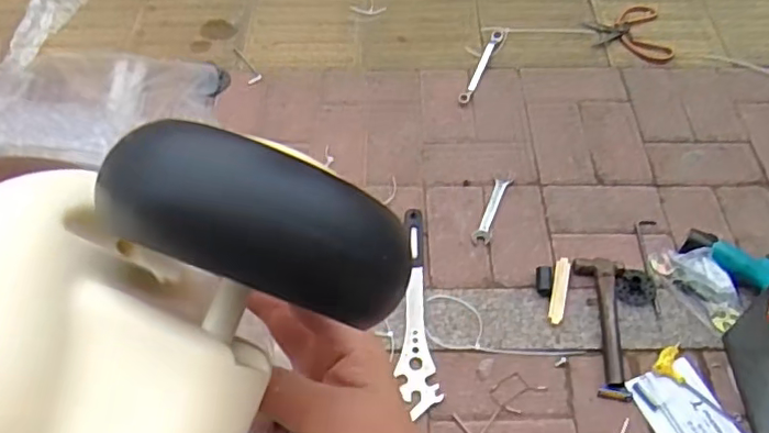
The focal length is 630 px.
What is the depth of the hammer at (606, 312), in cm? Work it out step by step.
Edge pixels: (600, 257), (606, 383)
True size parallel to the image plane ≈ 18.4 cm
Apparent size = √((606 − 600)² + (383 − 257)²) = 126 px
Depth = focal length × true size / apparent size = 630 × 18.4 / 126 = 92.0 cm
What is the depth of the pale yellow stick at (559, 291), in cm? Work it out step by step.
Edge pixels: (564, 257), (554, 325)
True size parallel to the image plane ≈ 10.4 cm
Apparent size = √((564 − 554)² + (325 − 257)²) = 69 px
Depth = focal length × true size / apparent size = 630 × 10.4 / 69 = 95.0 cm
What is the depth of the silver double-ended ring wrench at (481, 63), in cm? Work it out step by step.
Edge pixels: (500, 30), (460, 104)
True size parallel to the image plane ≈ 16.0 cm
Apparent size = √((500 − 460)² + (104 − 30)²) = 84 px
Depth = focal length × true size / apparent size = 630 × 16.0 / 84 = 120.0 cm
